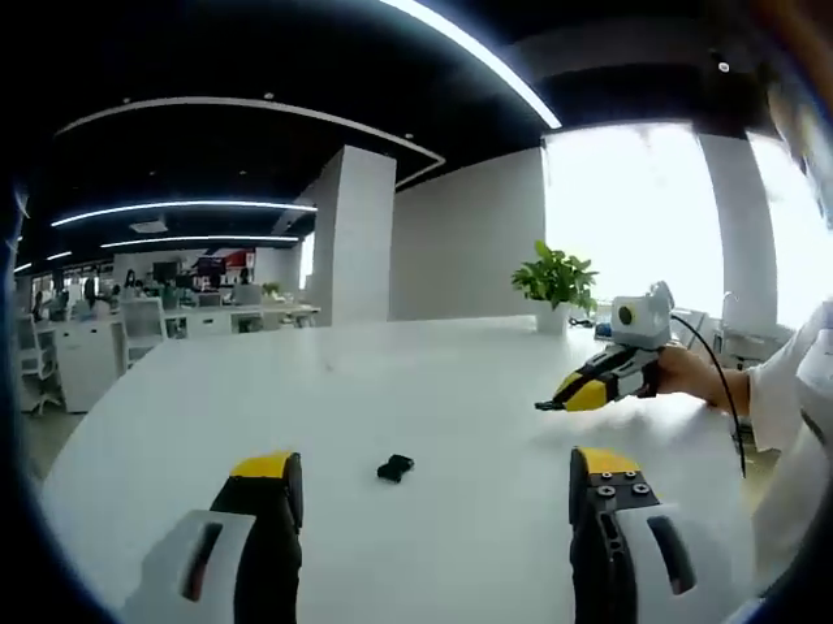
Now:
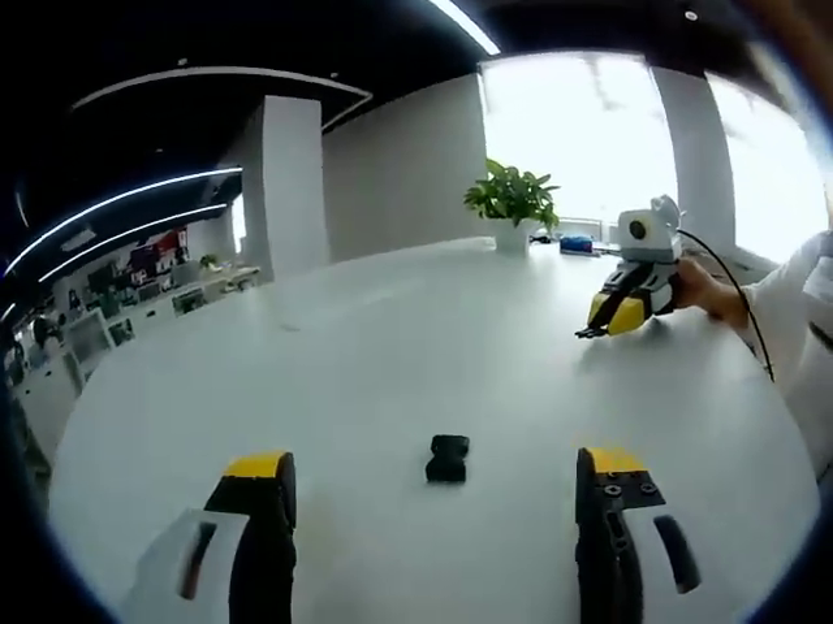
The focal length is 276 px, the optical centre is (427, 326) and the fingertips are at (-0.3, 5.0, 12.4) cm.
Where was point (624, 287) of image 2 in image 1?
[597, 369]
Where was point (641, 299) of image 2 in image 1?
[604, 383]
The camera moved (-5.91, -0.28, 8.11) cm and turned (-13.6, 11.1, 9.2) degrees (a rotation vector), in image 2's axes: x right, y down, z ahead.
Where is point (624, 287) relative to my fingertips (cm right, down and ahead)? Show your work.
Same point in image 1: (597, 369)
Lens distortion: too large to triangulate
Estimated depth ~ 24.3 cm
Right of the camera ~ 21.4 cm
Down from the camera ~ -4.2 cm
Offset = (right, down, depth) - fingertips = (21.4, -4.2, 24.3) - (-0.3, 5.0, 12.4) = (21.7, -9.2, 11.9) cm
Between the fingers? no
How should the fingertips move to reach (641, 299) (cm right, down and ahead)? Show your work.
Same point in image 1: (604, 383)
Lens distortion: too large to triangulate
Estimated depth ~ 20.5 cm
Right of the camera ~ 20.4 cm
Down from the camera ~ -2.5 cm
Offset = (right, down, depth) - fingertips = (20.4, -2.5, 20.5) - (-0.3, 5.0, 12.4) = (20.7, -7.5, 8.1) cm
Between the fingers? no
